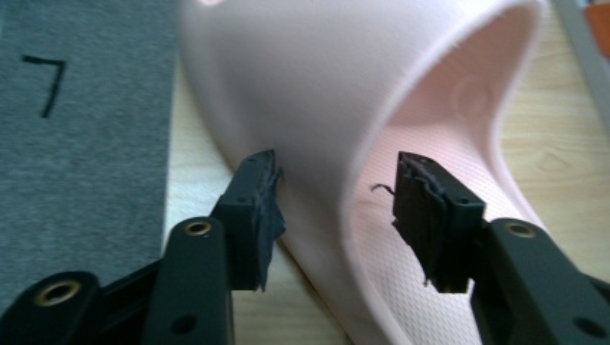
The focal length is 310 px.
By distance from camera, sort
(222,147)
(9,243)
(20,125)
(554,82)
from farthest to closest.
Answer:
1. (20,125)
2. (9,243)
3. (554,82)
4. (222,147)

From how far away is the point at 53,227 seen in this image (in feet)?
2.226

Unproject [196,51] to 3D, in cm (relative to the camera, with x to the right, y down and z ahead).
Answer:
(-4.7, -5.2, 13.3)

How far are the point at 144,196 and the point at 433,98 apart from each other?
0.726m

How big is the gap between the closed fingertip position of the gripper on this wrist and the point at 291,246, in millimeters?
30

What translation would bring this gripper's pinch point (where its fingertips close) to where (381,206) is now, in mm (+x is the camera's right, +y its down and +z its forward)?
(26, 8, 31)

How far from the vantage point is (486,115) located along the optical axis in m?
0.168

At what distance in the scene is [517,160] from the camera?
0.562 ft

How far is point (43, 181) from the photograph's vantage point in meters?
0.701

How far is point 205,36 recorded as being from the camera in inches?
5.09

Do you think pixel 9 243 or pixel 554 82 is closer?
pixel 554 82

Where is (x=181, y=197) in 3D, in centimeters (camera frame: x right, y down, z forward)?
(-5.0, 1.0, 12.7)

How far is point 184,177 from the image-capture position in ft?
0.424

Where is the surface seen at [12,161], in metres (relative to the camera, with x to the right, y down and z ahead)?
(-0.662, -0.025, 0.700)

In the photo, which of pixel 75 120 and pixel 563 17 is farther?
pixel 75 120

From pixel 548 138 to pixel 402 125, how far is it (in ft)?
0.313

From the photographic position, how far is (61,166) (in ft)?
2.350

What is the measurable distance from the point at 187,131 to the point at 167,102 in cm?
75.2

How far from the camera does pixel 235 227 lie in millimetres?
74

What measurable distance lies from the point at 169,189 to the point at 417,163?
0.315 ft

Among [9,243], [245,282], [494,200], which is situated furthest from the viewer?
[9,243]

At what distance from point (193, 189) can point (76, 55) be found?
2.972 feet

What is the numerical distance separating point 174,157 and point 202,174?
0.014 m

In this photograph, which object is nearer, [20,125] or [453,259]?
[453,259]

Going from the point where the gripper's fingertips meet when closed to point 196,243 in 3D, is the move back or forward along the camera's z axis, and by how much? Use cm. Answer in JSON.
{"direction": "back", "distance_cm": 4.8}

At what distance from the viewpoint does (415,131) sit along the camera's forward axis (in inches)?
6.33

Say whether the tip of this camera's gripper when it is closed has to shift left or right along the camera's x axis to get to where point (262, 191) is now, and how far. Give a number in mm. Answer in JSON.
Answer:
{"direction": "left", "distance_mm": 21}
